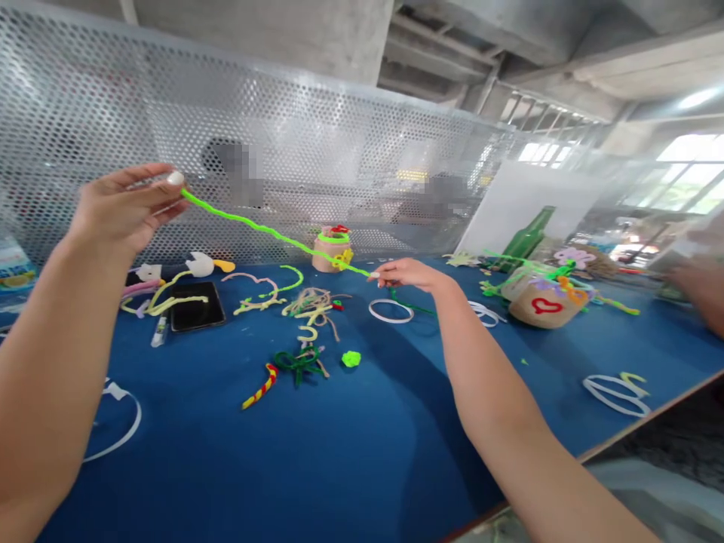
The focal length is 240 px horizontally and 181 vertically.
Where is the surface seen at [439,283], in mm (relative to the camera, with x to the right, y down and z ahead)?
(116, 25, 389)

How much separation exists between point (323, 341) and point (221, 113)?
3.318 metres

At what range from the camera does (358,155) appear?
243.9cm

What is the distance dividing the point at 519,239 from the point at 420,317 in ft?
1.764

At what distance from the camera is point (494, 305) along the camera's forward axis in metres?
0.612

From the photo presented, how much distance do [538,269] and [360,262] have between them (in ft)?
1.378

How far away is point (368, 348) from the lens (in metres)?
0.369

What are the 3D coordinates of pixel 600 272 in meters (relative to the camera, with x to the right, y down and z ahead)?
(0.868, 0.006, 1.036)

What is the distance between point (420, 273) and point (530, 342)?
271mm

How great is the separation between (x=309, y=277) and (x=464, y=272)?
1.661ft

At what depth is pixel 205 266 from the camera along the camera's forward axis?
484mm

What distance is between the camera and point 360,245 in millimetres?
913

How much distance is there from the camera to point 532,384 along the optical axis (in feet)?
1.226

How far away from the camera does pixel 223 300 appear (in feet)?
1.357

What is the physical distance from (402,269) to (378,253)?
420mm

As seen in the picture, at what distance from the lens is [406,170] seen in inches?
104.35

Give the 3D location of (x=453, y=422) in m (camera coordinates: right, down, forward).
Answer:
(0.101, 0.224, 0.282)

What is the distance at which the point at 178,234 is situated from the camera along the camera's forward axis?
57.4cm
